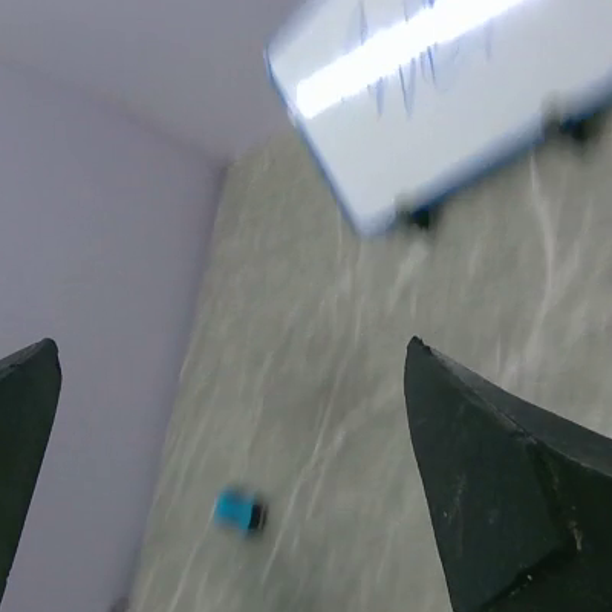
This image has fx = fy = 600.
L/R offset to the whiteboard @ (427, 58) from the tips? 5.8 inches right
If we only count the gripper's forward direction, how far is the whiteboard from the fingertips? 14.7 inches
